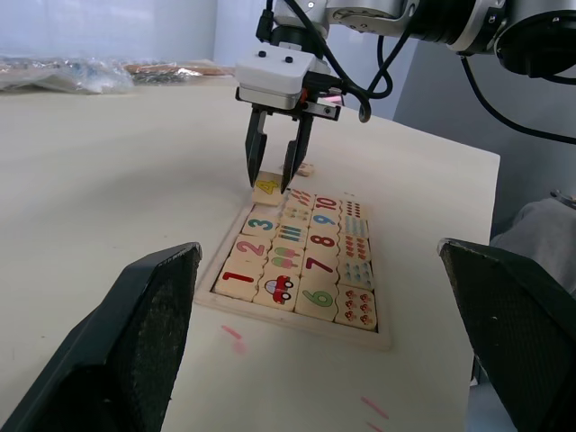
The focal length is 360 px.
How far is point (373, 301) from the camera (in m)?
0.254
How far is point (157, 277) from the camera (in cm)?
7.2
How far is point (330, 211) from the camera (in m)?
0.357
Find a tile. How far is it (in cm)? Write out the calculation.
Location: (317, 296)
Endpoints: (298, 294), (334, 303)
Size in the image = √((334 - 298)² + (303 - 294)²) = 37 px
True size ≈ 2.6 cm
Depth = focal length · true size / size in the image = 360 · 2.6 / 37 = 25.3 cm
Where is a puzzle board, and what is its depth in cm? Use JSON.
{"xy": [291, 265], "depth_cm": 27.0}
